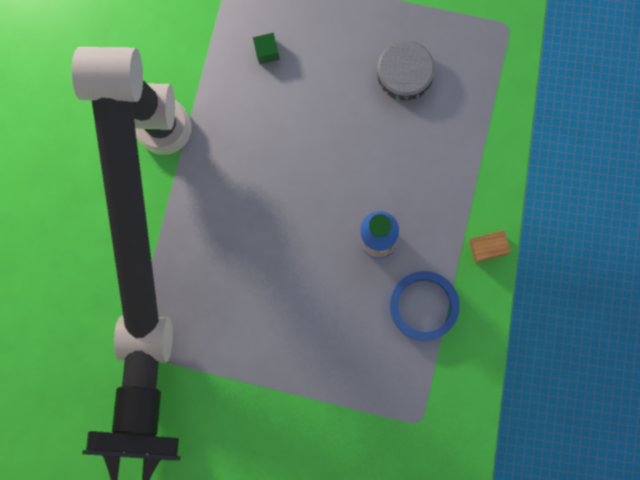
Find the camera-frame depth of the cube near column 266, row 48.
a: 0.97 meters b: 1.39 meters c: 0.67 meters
b
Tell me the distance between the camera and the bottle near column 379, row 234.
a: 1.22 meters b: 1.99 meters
a
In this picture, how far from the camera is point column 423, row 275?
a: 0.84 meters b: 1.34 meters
b
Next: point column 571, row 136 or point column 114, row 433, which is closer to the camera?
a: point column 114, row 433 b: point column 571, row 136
a
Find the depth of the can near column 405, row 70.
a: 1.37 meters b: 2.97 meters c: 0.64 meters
a
